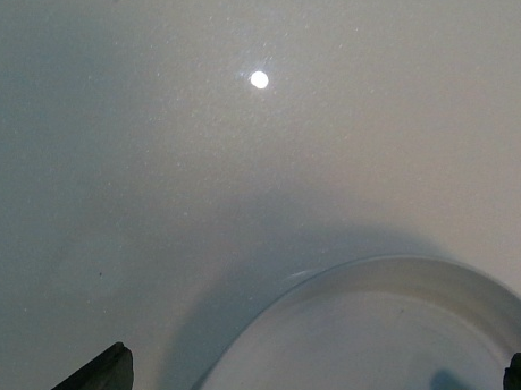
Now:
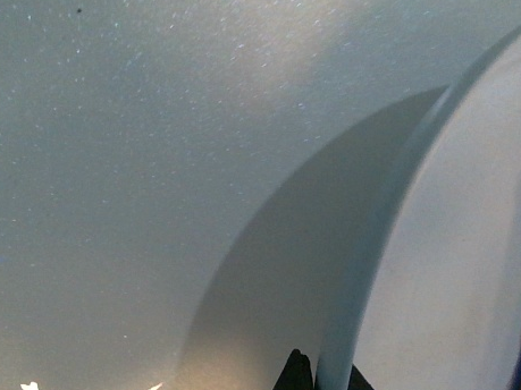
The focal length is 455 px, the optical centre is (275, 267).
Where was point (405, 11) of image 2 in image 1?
[273, 212]
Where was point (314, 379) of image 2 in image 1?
on the gripper
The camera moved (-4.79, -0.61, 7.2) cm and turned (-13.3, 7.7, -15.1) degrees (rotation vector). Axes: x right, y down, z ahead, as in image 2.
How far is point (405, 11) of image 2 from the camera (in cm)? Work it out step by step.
In image 1: (273, 212)
Lens distortion: small
Without the rotation = (273, 212) rotated by (13.3, -7.7, 15.1) degrees = (240, 93)
Shift in x = 240 - 405 = -165 px
Pixels from centre = 240 - 275 = -35 px
Depth = (focal length × move right - pixels from centre × move ahead) / shift = (455 × (-4.79) - (-35) × 7.2) / (-165) = (-2179.45 - (-252)) / (-165) = -1927.45 / (-165) = 11.7 cm
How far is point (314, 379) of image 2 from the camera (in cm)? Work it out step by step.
In image 1: it moves with the camera, so can't triangulate
Estimated depth ≈ 8.6 cm
